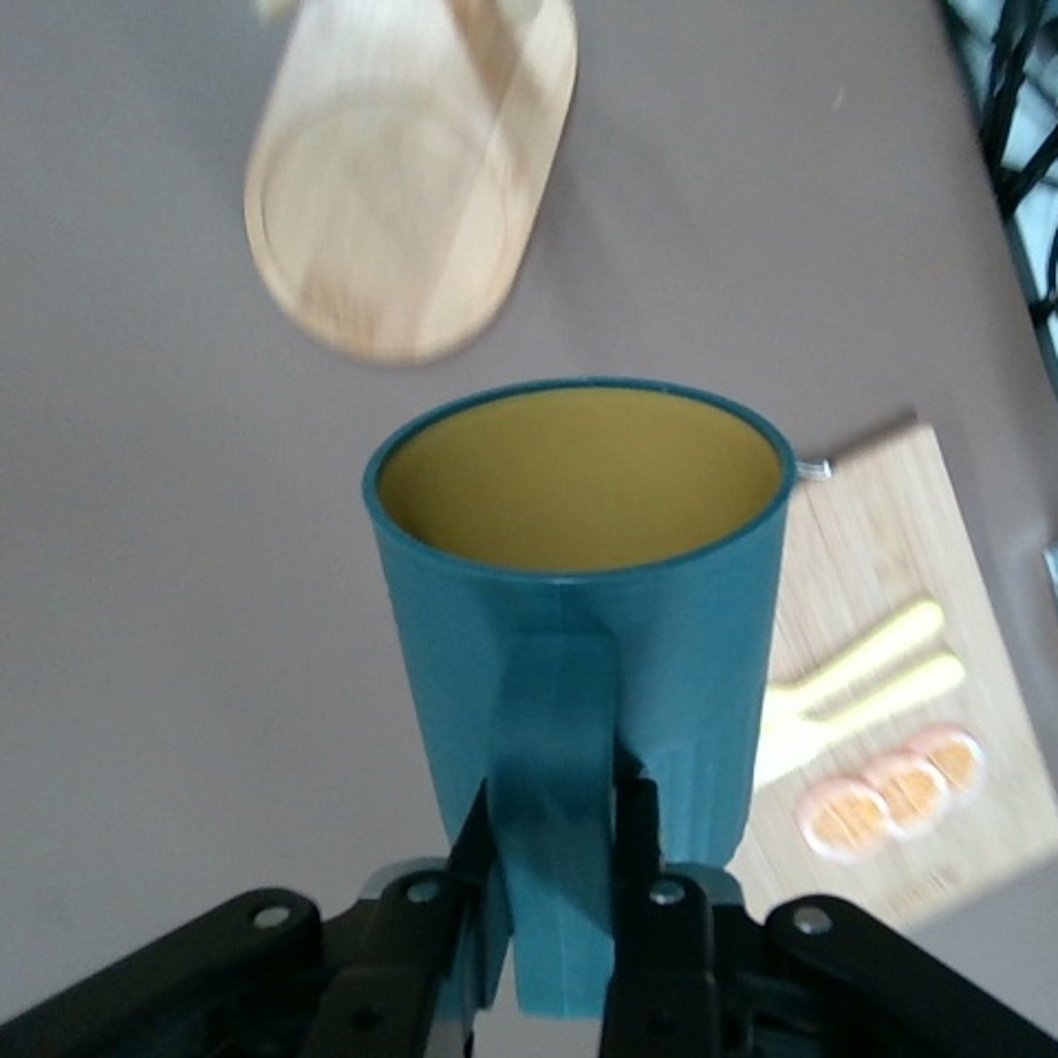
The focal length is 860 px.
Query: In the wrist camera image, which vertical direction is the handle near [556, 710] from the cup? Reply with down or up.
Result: down
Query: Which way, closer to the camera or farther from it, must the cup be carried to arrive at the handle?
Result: closer
